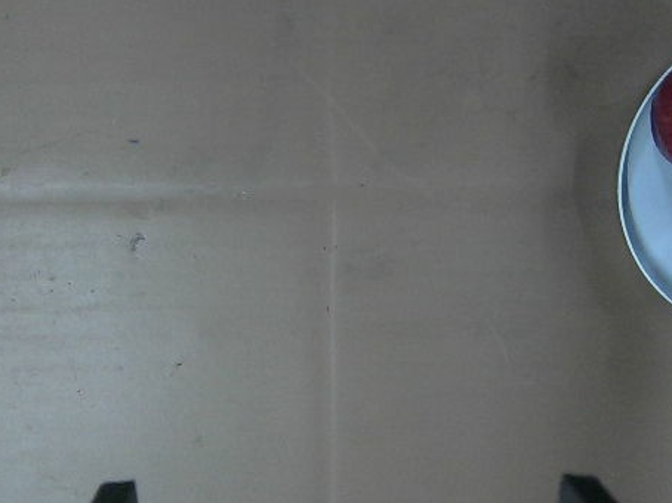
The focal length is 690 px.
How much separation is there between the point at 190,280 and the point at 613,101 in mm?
275

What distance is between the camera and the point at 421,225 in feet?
1.388

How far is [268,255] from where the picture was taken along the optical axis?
0.421m

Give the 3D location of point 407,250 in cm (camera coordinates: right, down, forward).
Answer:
(4.4, 0.0, 42.5)

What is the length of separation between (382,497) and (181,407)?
143 millimetres

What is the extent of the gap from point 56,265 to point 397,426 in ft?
0.778

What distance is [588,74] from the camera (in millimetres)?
414

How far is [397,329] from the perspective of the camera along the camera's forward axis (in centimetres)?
43.3

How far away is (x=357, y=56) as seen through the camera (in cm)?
40.5

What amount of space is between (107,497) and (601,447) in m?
0.391

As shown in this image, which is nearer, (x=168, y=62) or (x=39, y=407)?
(x=168, y=62)

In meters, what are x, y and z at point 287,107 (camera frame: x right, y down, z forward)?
(-0.029, -0.086, 0.408)

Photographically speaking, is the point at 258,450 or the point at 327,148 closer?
the point at 327,148

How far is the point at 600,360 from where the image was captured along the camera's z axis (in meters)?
0.442

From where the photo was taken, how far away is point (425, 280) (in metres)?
0.429

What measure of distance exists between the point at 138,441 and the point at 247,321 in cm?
10.7

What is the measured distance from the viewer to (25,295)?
1.368 ft

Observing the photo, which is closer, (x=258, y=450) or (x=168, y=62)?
(x=168, y=62)

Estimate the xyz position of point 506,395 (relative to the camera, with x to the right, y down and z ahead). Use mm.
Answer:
(108, 91, 443)

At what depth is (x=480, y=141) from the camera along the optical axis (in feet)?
1.367

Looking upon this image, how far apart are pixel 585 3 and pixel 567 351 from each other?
20.9 cm
